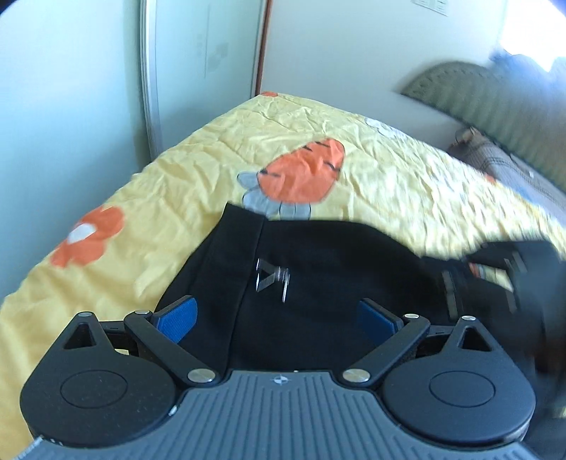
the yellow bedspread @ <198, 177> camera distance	29.7 cm.
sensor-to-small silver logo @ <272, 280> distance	21.8 cm.
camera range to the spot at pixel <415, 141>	52.8 cm.
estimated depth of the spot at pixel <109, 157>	62.0 cm.
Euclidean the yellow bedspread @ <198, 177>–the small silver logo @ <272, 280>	16.0 cm.
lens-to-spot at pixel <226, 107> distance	110.2 cm.
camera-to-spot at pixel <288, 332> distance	18.8 cm.
